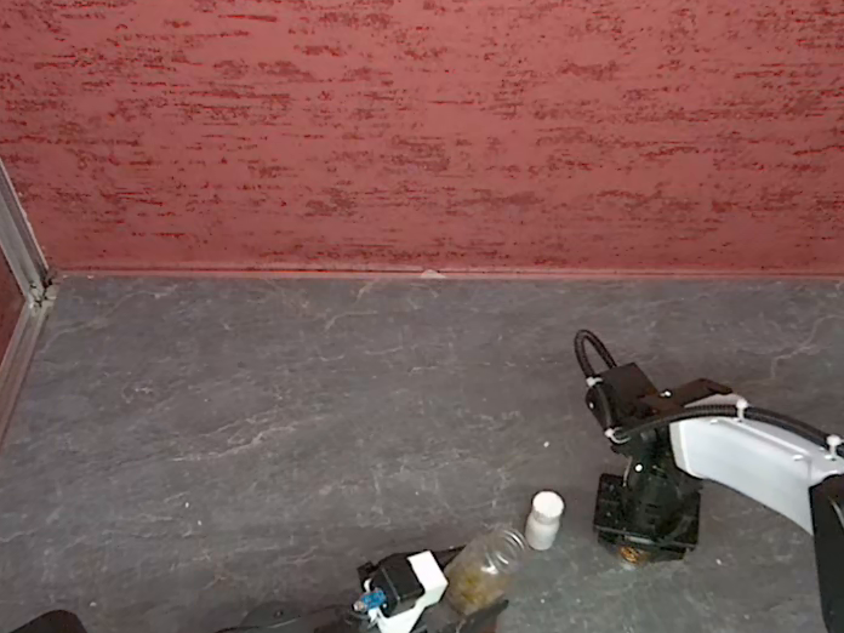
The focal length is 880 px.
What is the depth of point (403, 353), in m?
1.162
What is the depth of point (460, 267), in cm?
126.9
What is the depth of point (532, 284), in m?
1.236
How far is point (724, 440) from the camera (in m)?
0.669
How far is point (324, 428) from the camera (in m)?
1.086
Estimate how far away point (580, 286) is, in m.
1.229
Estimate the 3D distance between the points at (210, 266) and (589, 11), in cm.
63.0
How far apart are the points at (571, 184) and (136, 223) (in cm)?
59.2
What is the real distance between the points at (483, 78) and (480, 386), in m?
0.376
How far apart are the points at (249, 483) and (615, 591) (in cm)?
43.3
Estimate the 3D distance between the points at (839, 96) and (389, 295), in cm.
61.1
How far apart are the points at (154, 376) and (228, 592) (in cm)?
32.6
